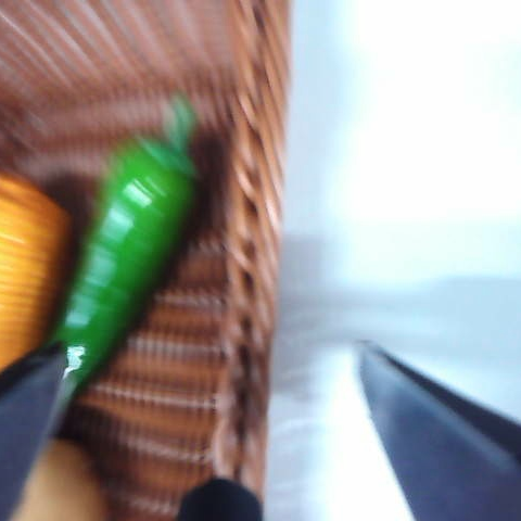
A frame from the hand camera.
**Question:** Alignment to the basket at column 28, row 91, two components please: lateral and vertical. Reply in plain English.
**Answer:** Shift 3.6 inches to the left and 2.4 inches up.

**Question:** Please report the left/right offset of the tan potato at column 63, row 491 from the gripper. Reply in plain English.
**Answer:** 0.7 inches to the left, approximately.

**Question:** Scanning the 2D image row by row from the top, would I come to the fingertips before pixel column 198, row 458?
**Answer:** Yep.

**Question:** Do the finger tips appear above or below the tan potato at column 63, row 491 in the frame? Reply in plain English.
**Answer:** The finger tips appear above the tan potato at column 63, row 491 in the frame.

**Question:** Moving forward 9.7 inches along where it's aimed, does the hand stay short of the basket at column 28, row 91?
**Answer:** nope

